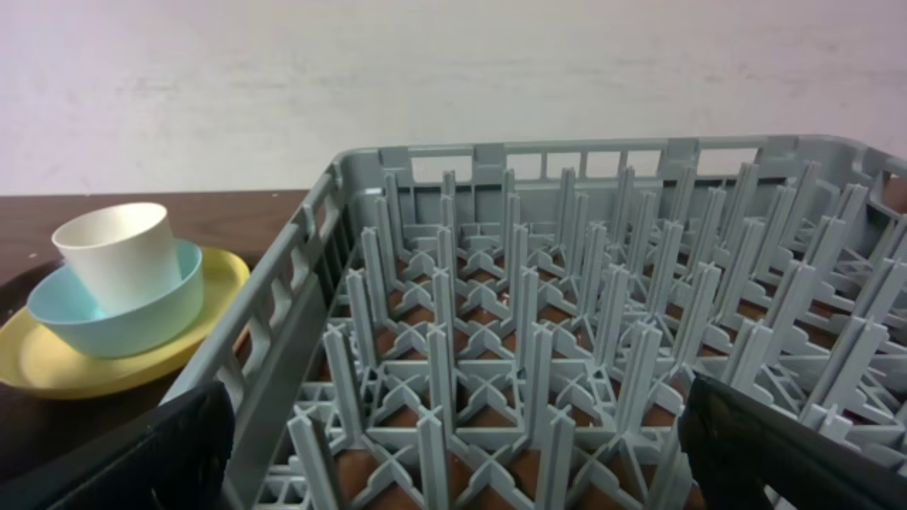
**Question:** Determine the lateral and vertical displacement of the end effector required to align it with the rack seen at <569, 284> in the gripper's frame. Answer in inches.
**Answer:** Right 4.0 inches and down 4.6 inches.

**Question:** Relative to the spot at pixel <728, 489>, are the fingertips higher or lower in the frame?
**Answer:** Higher.

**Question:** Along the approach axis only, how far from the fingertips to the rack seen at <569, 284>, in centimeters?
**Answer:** Approx. 27.7 centimeters.

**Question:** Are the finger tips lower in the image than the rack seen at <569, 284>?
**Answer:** Yes.

